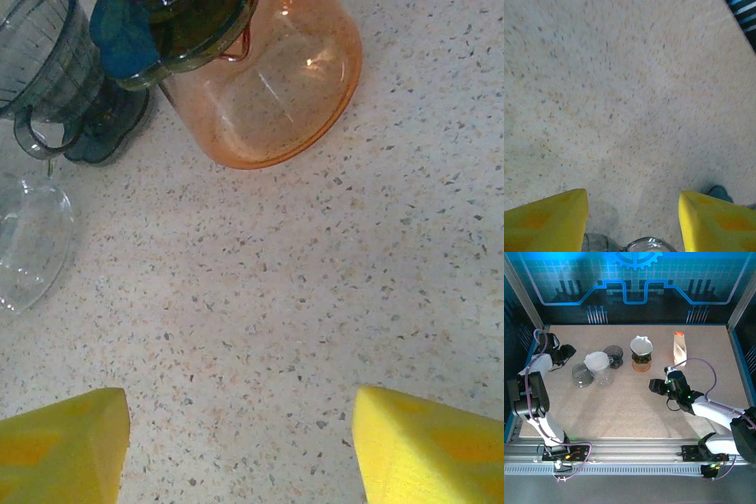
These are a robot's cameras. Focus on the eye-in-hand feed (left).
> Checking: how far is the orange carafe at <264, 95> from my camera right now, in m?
Close to 0.249 m.
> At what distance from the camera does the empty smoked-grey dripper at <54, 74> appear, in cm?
23.5 cm, roughly.
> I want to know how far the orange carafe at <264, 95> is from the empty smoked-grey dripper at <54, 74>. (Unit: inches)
Roughly 4.9 in.
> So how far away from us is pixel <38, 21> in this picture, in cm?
It's roughly 28.3 cm from the lens.
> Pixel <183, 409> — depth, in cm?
Pixel <183, 409> sits about 20.8 cm away.
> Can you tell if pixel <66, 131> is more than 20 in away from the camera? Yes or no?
No
